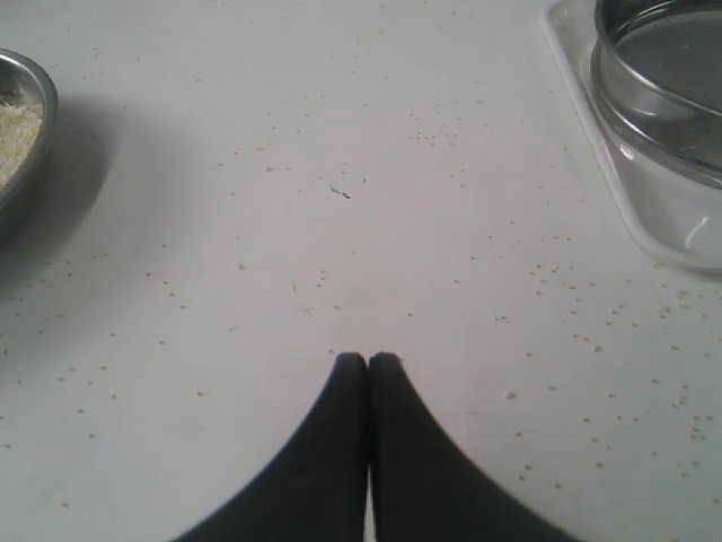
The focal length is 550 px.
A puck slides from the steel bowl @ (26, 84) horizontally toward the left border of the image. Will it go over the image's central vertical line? No
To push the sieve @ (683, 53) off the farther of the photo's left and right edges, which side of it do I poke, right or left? Right
